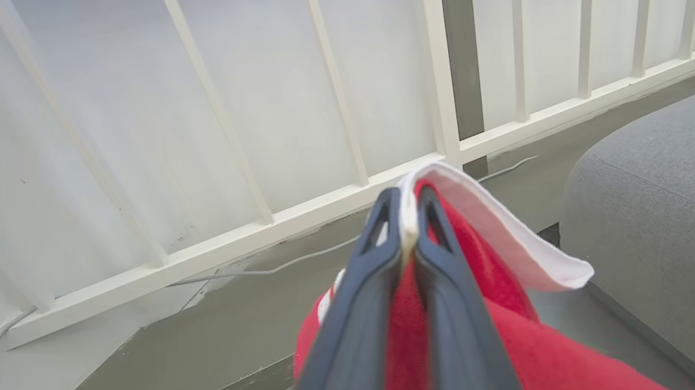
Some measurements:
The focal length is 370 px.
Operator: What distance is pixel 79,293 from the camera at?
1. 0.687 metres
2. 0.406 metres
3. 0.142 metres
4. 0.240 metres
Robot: 1
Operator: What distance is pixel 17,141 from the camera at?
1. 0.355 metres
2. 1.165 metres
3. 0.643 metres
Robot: 3
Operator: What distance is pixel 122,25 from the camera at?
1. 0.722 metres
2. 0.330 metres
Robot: 1
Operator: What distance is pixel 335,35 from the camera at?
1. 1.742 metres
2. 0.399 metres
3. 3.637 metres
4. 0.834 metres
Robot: 4
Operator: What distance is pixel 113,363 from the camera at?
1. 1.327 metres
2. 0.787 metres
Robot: 2
